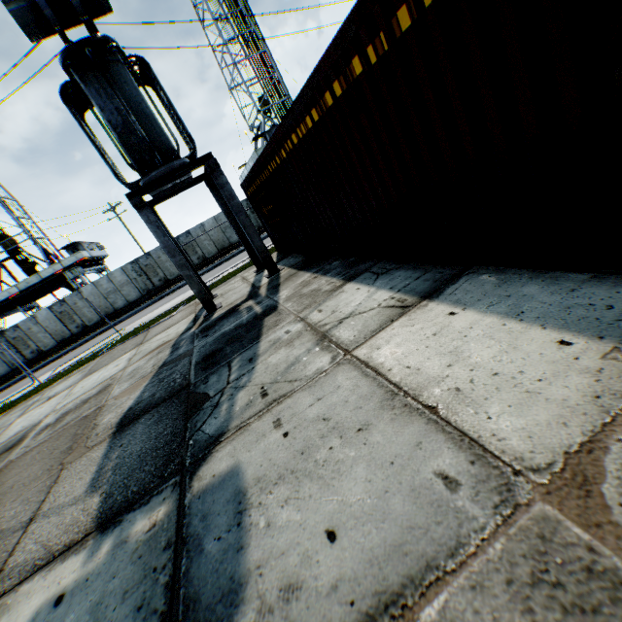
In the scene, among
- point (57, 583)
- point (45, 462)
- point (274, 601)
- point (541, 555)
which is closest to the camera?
point (541, 555)

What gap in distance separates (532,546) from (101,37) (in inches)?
412

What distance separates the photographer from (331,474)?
2.12 meters

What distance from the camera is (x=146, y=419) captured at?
452 cm

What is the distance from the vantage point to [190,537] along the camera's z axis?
224cm

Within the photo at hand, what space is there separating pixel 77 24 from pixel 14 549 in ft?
30.0

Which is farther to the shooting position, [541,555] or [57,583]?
[57,583]

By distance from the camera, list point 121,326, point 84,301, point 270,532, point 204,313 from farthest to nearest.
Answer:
1. point 84,301
2. point 121,326
3. point 204,313
4. point 270,532

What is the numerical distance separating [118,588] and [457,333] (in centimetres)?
321

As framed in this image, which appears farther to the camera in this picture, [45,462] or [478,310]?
[45,462]

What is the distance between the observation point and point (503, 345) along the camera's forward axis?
237 centimetres

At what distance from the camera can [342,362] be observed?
3279 millimetres

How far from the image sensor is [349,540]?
1690 mm

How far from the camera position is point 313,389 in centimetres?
311

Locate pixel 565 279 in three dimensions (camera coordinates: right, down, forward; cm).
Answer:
(220, -27, 269)

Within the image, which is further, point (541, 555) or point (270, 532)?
point (270, 532)

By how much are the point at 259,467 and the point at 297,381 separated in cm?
104

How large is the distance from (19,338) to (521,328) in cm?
3262

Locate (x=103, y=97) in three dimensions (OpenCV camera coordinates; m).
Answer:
(-4.74, -4.87, 7.10)

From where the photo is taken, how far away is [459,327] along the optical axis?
2.83 meters

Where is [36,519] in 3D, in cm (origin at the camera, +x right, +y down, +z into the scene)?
(-314, 238, 355)

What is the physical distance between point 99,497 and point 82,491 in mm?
509

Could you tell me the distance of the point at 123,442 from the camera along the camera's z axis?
4.20 m
